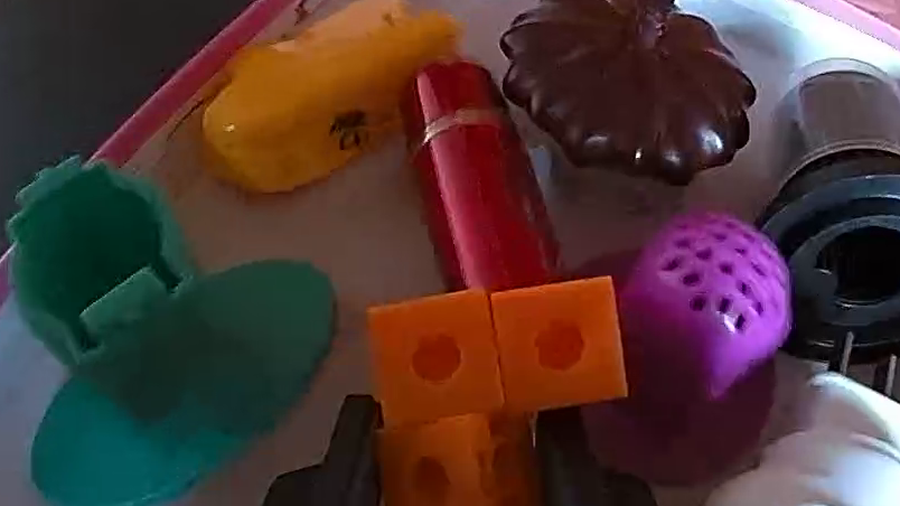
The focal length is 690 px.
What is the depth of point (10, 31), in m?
0.257
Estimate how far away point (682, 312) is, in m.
0.112
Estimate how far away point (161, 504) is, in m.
0.119
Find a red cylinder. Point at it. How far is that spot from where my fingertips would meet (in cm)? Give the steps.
Where the fingertips would meet: pixel (465, 423), depth ≈ 12.9 cm
Red cylinder: pixel (483, 196), depth ≈ 14.0 cm
Ahead = object depth − fingertip depth = 14.0 − 12.9 = 1.1 cm
Right of the fingertips ≈ 0.4 cm
Down from the fingertips ≈ -4.4 cm
Total distance = √(ahead² + right² + down²) = √(1.1² + 0.4² + (-4.4)²) = 4.6 cm
